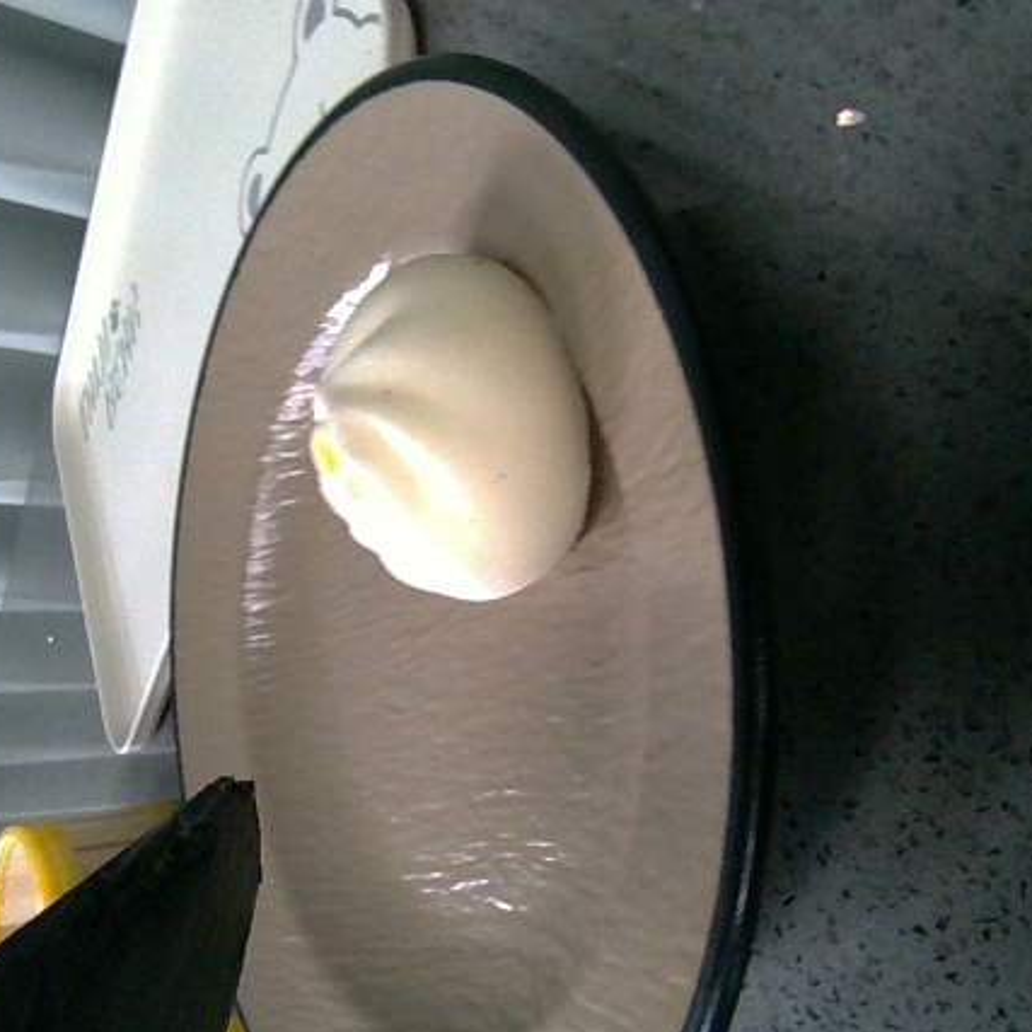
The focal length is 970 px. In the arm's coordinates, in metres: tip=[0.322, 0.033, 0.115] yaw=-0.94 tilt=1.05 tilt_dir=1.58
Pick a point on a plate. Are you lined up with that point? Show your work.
Plate: at (501, 801)
Where the gripper would land if lowered vertically: (752, 788)
Error right in the image: about -0.092 m
Error up in the image: about -0.021 m
Image right, in the arm's axes = (cos(yaw), sin(yaw)) = (cos(-0.94), sin(-0.94)) = (0.590, -0.808)
Image up, in the arm's axes = (-sin(yaw), cos(yaw)) = (0.808, 0.590)
Move = error right * image right + error up * image up = -0.092 * (0.590, -0.808) + (-0.021) * (0.808, 0.590) = (-0.071, 0.062) m
Goal = tip + move = (0.322, 0.033) + (-0.071, 0.062) = (0.251, 0.095) m
Length of the move = sqrt((-0.071)^2 + 0.062^2) = 0.094 m
Lined up (within 0.02 m)? 0.094 >= 0.02, so no
